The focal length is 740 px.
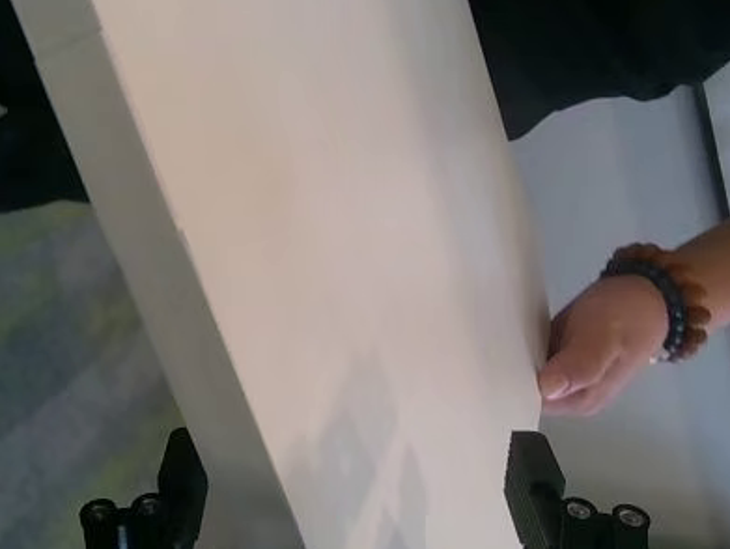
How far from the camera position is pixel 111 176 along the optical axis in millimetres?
129

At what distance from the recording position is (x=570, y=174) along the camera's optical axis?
135.5cm

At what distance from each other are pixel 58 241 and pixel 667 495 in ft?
4.230

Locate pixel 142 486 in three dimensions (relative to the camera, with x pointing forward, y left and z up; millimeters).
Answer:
(1173, 359, -343)

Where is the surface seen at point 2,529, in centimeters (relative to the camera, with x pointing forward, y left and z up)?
(91.7, 46.5, -32.8)

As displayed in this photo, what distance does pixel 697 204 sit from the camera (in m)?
1.330

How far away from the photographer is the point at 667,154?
1.307 meters

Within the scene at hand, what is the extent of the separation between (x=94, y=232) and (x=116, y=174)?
1.111 meters

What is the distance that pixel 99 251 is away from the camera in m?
1.166

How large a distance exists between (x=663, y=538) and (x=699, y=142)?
83.8 centimetres

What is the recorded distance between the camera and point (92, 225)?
1.163 metres

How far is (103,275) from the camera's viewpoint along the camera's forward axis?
1.166 meters

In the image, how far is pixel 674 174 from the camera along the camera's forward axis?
1.319 meters

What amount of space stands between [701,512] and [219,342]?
1.663 m

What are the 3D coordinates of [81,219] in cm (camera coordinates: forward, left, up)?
(114.3, 45.3, 8.8)

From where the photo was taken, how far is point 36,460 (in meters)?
0.983
